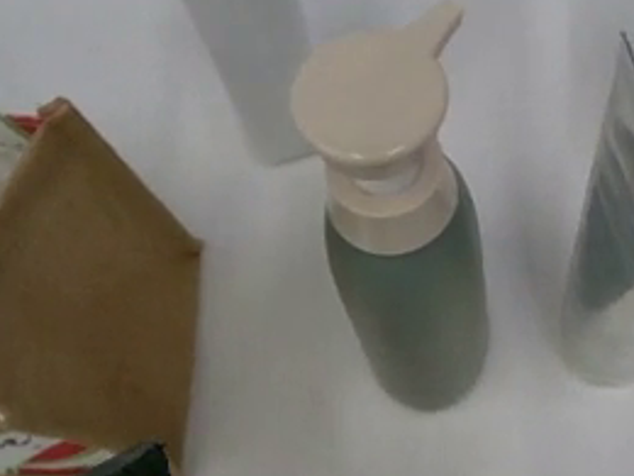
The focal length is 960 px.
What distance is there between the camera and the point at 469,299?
0.377 metres

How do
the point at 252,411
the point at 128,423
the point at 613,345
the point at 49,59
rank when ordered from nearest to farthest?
the point at 613,345 < the point at 128,423 < the point at 252,411 < the point at 49,59

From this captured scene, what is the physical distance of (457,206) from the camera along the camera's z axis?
13.63 inches

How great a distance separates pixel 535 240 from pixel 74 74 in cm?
27.9

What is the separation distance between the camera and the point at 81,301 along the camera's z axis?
1.375 ft

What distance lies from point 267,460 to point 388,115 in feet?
0.752

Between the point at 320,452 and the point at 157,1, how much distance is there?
0.289m

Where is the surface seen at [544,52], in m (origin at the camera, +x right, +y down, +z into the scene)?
(0.128, -0.104, 0.533)

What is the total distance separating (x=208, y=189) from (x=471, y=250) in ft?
0.674

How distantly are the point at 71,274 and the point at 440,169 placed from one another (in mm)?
170

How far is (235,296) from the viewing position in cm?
50.3

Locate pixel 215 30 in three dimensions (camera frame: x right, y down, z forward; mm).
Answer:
(-41, -88, 431)

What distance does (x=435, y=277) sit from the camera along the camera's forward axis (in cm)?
35.0

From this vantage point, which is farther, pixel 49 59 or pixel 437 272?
pixel 49 59

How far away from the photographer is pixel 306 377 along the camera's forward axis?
476 millimetres

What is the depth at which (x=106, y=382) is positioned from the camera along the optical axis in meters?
0.426

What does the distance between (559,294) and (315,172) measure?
5.79 inches

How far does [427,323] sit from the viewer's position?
0.366 metres

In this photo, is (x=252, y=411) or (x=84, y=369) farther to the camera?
(x=252, y=411)

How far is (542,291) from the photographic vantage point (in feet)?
1.551

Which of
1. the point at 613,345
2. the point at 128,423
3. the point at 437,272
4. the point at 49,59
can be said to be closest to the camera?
the point at 437,272

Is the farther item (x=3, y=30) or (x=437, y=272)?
(x=3, y=30)

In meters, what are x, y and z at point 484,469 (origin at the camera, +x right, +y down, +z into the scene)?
(0.078, 0.109, 0.440)
